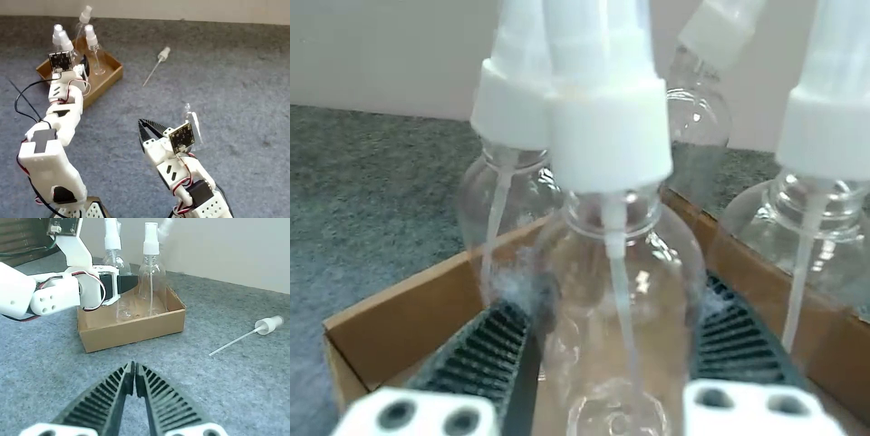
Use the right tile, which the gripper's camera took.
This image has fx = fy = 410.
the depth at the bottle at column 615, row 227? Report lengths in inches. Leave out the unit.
3.2
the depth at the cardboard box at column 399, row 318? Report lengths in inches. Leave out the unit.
6.2
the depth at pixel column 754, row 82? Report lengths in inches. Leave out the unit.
10.7
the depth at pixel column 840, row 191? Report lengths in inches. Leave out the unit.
3.7
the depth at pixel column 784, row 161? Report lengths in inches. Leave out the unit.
3.8
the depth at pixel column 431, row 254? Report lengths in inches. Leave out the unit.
8.9
